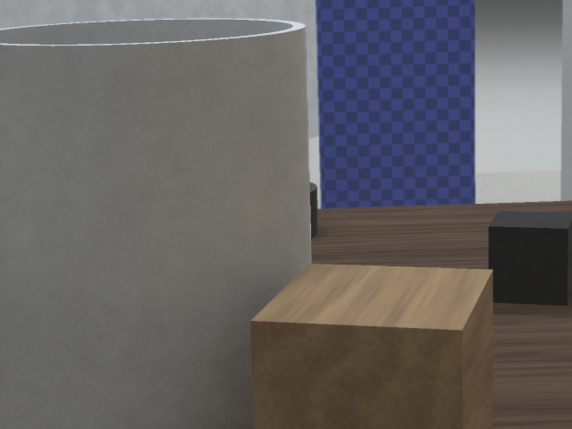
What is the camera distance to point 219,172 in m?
0.325

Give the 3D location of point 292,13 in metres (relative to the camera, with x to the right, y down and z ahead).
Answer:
(0.026, -0.771, 5.535)

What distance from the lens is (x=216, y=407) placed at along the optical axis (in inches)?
13.18

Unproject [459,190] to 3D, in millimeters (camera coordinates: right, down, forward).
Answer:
(394, -54, 3263)

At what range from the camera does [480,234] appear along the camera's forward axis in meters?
0.588

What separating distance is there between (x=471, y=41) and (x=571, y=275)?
2755 millimetres

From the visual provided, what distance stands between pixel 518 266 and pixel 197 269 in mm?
180

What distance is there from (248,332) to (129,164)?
0.164ft

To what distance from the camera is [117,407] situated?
0.330 meters

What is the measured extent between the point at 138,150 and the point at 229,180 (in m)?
0.022

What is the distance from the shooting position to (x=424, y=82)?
3212 mm

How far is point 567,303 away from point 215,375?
183mm

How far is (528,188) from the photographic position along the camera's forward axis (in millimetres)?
4526

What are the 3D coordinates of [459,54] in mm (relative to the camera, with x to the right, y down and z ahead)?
(386, -355, 3202)

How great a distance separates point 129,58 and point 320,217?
0.322 meters

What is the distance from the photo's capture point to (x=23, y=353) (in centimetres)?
33.6

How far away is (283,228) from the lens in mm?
342

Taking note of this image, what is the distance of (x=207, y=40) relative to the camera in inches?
12.54
